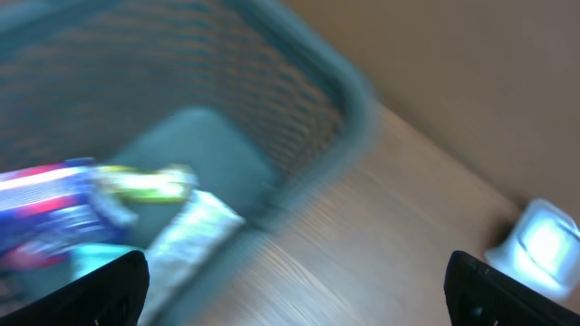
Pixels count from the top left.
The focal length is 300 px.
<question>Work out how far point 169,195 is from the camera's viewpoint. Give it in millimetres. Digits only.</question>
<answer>413</answer>
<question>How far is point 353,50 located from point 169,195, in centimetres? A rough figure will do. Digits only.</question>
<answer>46</answer>
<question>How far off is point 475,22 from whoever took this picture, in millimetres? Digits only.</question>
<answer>439</answer>
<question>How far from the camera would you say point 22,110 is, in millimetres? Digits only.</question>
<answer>304</answer>
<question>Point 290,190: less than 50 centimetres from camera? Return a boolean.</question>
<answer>true</answer>
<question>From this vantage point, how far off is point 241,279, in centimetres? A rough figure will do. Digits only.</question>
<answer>45</answer>
